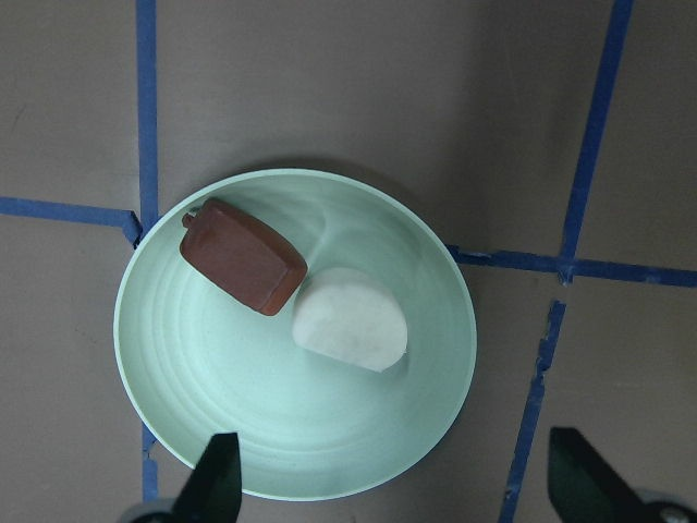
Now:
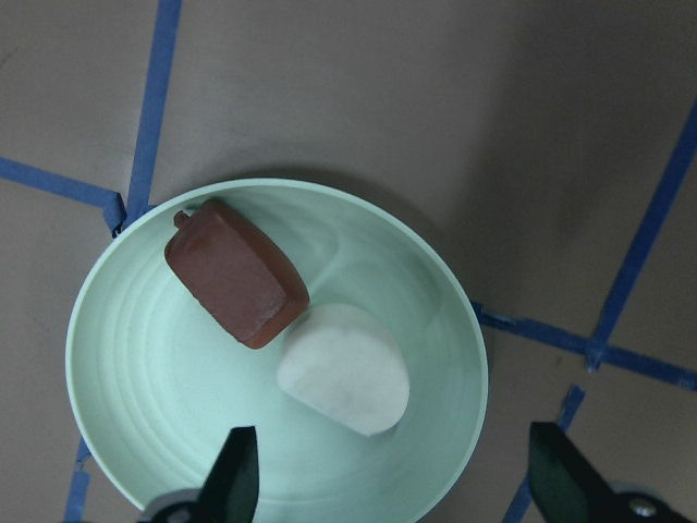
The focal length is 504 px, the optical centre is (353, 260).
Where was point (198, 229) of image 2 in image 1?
[204, 224]
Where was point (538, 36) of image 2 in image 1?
out of view
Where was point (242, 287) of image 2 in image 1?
[247, 262]
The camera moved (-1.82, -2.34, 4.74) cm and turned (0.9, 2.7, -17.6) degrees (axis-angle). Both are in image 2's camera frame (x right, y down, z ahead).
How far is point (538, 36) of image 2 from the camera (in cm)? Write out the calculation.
Same point in image 1: out of view, so can't triangulate
Depth by eye ≈ 20.7 cm
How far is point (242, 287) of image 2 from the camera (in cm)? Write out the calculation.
Same point in image 1: (247, 262)
Lens distortion: small
Corrected for the turn = (247, 262) rotated by (-0.9, -2.7, 17.6) degrees = (226, 234)
Shift in y = 234 - 287 = -53 px
Pixels from centre = 234 - 260 = -26 px
Depth = (focal length × move down - pixels from centre × move ahead) / shift = (504 × (-2.34) - (-26) × 4.74) / (-53) = (-1179.36 - (-123.24)) / (-53) = -1056.12 / (-53) = 19.9 cm
